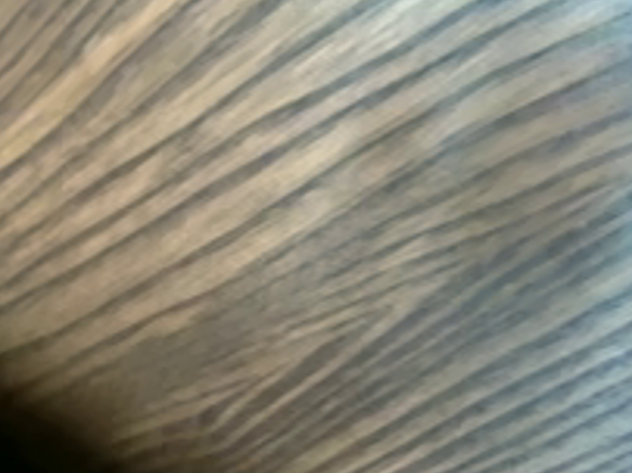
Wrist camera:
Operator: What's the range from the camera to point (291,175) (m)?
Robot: 0.185 metres
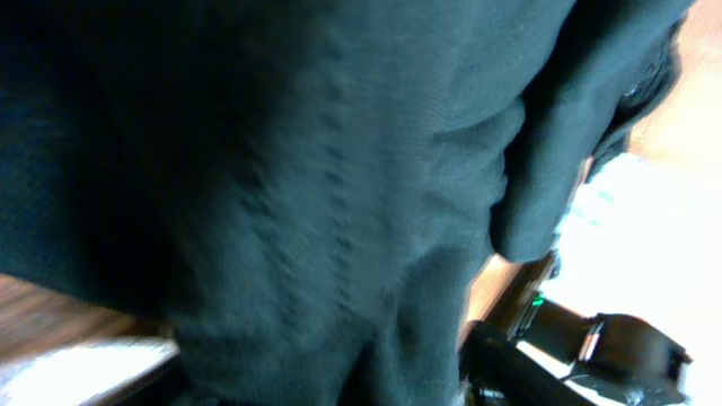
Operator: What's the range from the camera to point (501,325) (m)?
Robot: 0.403 metres
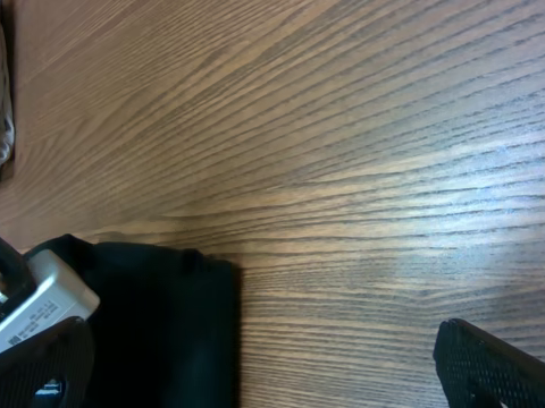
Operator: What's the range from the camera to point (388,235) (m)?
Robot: 0.210 metres
